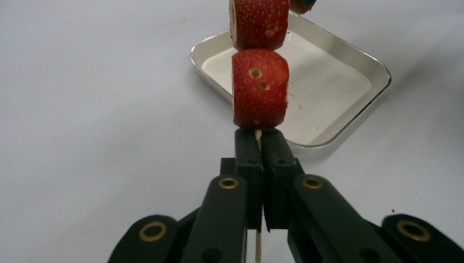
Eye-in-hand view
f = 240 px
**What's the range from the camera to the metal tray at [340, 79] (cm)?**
Roughly 23.7 centimeters.

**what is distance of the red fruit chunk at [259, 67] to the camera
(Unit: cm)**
That's 8.5 centimeters.

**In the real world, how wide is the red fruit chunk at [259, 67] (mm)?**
That'd be about 19 millimeters.

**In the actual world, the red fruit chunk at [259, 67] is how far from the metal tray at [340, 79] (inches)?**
Around 7.3 inches.

